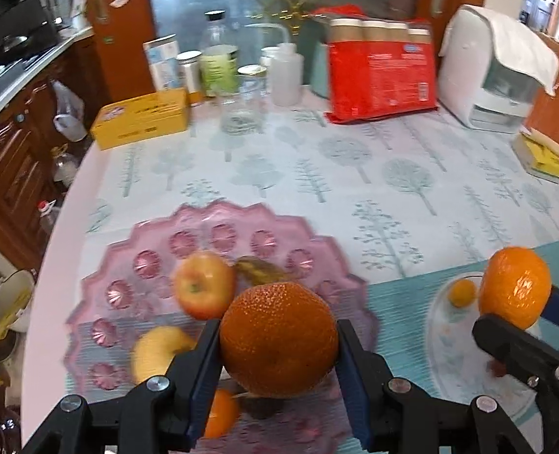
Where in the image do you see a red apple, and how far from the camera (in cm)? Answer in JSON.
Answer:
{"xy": [204, 285], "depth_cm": 25.3}

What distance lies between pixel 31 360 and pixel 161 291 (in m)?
0.204

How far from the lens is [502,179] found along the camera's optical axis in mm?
473

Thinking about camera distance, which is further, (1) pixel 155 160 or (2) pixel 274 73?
(2) pixel 274 73

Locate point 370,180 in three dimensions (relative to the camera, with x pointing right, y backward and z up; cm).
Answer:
(13.6, -43.9, 7.1)

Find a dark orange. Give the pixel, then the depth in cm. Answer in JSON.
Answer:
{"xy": [279, 340], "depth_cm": 9.1}

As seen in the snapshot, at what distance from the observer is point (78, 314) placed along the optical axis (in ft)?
0.742

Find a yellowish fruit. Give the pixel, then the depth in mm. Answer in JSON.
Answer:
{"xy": [158, 353], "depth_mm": 209}

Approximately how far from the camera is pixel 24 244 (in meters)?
0.912

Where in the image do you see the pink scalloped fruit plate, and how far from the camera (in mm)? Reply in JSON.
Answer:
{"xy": [158, 258], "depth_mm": 295}

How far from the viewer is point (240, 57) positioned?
569mm

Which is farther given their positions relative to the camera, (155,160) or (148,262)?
(155,160)

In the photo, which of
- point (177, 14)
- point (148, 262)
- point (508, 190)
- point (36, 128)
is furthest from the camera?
point (36, 128)

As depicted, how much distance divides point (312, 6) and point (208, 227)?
54.8 cm

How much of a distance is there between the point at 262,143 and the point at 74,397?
468 millimetres

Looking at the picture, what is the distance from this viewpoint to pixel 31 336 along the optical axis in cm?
26.3

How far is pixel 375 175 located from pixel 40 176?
1.510 m

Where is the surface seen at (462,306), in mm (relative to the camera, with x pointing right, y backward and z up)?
(216, -298, -89)

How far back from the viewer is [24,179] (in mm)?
1006

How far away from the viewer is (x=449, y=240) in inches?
14.71

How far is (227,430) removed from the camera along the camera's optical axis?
19.3 centimetres
